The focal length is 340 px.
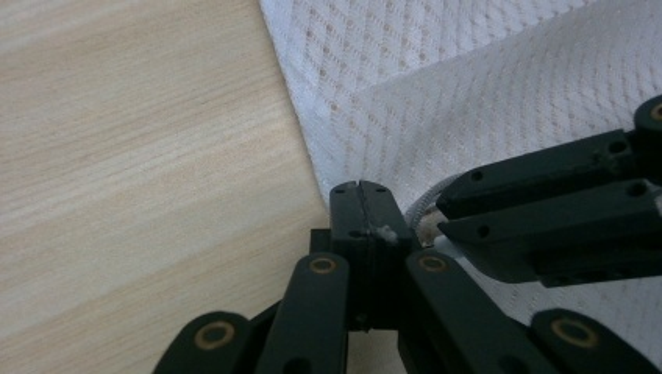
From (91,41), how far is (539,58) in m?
0.16

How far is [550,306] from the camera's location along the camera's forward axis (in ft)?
0.38

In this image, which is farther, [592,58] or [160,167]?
[592,58]

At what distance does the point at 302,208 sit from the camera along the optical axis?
114 mm

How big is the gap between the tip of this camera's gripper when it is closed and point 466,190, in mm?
35

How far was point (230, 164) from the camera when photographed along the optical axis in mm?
113

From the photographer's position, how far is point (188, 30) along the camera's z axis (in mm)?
117

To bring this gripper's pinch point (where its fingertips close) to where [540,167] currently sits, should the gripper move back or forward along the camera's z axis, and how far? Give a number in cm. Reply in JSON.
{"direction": "back", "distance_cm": 2.6}

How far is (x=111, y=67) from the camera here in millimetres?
113

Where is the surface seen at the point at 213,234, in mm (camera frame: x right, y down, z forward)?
(-38, 15, 109)

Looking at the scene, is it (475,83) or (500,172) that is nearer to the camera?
(500,172)

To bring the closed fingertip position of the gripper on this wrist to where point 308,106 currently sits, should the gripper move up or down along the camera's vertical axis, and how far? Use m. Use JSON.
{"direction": "up", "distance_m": 0.035}

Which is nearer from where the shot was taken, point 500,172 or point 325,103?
point 500,172

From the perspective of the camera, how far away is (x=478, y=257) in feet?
0.29

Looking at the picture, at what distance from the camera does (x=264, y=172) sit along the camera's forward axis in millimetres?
114

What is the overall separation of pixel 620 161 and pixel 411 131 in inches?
2.28

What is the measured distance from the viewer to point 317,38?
11.8 cm

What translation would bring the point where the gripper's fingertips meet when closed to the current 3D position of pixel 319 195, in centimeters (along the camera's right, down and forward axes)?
(-1.4, -0.5, 0.1)

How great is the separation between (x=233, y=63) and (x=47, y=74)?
5.9 centimetres

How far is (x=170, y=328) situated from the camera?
0.10 m

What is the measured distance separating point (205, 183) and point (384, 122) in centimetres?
6.4

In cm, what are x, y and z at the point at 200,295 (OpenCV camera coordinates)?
(-4.1, 3.4, 10.6)

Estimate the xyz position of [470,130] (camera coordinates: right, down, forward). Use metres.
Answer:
(0.050, -0.021, 0.122)

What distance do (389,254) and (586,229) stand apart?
1.70 inches

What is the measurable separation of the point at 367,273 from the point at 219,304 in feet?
0.19
